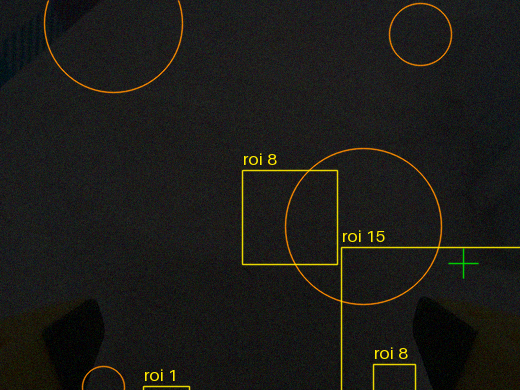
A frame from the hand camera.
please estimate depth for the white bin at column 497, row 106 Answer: 17.2 centimetres
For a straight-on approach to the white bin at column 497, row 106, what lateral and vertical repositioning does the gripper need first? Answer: 13.2 centimetres right and 4.1 centimetres up
